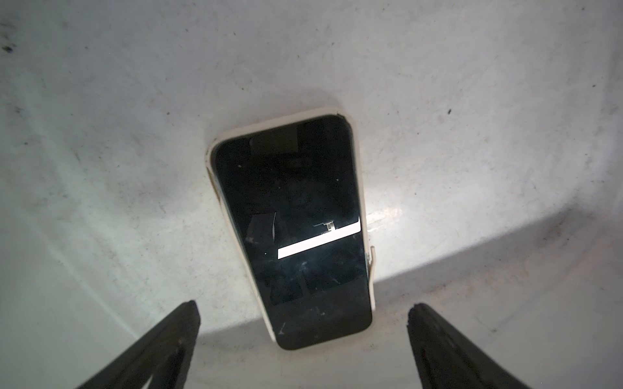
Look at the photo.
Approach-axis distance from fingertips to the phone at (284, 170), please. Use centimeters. Estimated 5.0 cm.
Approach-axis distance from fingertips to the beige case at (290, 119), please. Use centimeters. Estimated 5.5 cm.
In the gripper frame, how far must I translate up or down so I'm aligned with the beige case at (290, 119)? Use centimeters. Move the gripper 6.8 cm up.
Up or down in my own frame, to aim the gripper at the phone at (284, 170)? You'd move up.
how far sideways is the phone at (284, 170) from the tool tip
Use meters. Probably 0.012 m to the left.
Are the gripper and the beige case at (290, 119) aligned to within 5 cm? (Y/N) N
